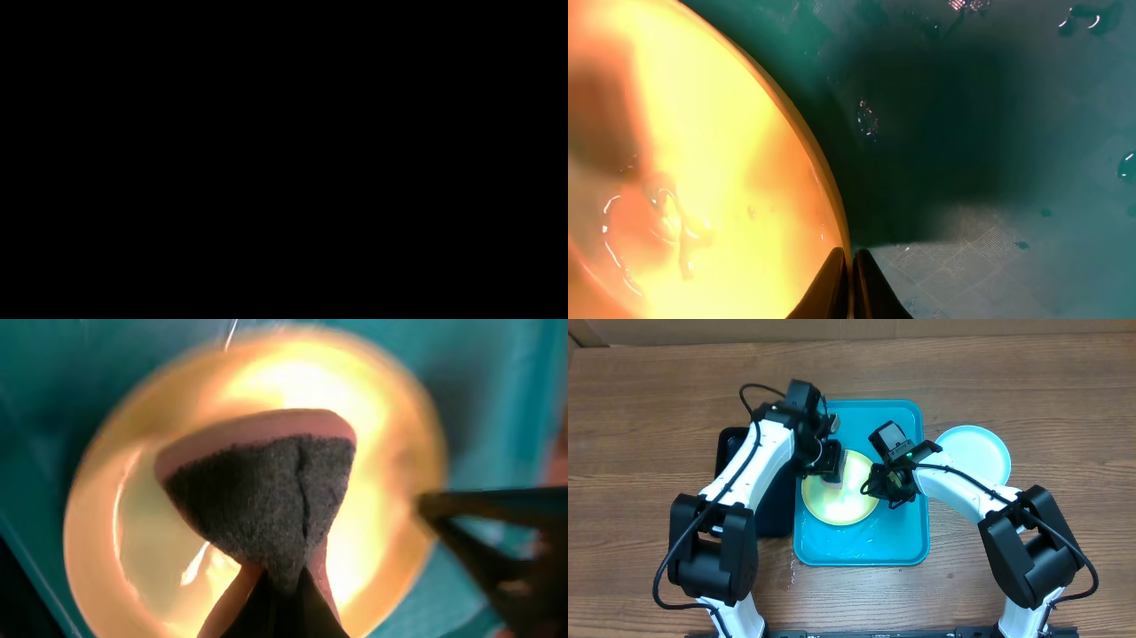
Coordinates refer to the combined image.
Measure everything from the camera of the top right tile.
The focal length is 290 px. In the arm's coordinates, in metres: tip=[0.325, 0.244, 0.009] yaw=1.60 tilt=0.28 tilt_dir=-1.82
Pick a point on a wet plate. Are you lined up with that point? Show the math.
Wet plate: at (701, 160)
Where the gripper would land: (858, 240)
Error right in the picture: about -0.063 m
Error up in the picture: about 0.026 m
Picture right, in the arm's axes = (cos(yaw), sin(yaw)) = (cos(1.60), sin(1.60)) = (-0.029, 1.000)
Picture up, in the arm's axes = (-sin(yaw), cos(yaw)) = (-1.000, -0.029)
Move = error right * picture right + error up * picture up = -0.063 * (-0.029, 1.000) + 0.026 * (-1.000, -0.029) = (-0.024, -0.064) m
New position = tip + move = (0.325, 0.244) + (-0.024, -0.064) = (0.301, 0.180) m
Length of the move = sqrt((-0.024)^2 + (-0.064)^2) = 0.068 m
Lined up (within 0.02 m)? 0.068 >= 0.02, so no
